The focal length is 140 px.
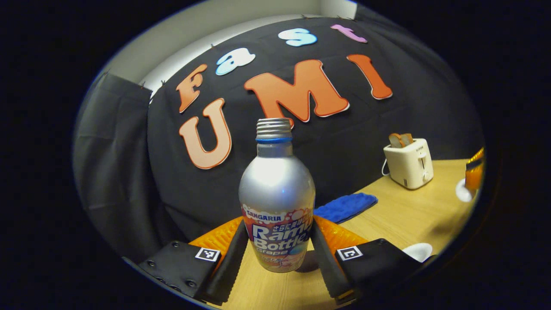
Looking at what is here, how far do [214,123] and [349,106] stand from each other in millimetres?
543

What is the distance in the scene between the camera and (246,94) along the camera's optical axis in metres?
0.491

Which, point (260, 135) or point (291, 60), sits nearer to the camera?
point (260, 135)

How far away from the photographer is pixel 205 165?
0.505m

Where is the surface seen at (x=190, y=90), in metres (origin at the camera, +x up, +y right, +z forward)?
(0.387, -0.430, 0.523)

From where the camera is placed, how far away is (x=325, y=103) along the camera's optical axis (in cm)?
45.0

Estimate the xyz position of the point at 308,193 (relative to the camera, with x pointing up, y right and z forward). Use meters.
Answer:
(-0.030, 0.024, 0.096)

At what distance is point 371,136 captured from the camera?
452 mm

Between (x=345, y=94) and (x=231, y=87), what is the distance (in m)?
0.475

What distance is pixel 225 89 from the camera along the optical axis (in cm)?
50.4

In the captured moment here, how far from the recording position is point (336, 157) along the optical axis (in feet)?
1.488

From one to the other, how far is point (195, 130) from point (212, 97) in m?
0.183

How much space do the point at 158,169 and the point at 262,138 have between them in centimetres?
74.2

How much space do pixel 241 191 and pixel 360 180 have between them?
0.510m

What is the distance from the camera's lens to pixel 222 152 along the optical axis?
0.500 metres

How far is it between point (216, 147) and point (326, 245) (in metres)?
0.514

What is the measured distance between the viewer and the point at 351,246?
0.213 ft

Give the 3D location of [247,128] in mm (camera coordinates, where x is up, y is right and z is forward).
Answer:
(120, -102, 486)

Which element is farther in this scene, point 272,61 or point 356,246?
point 272,61

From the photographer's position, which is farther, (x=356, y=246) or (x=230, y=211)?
(x=230, y=211)

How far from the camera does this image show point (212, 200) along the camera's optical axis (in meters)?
0.502
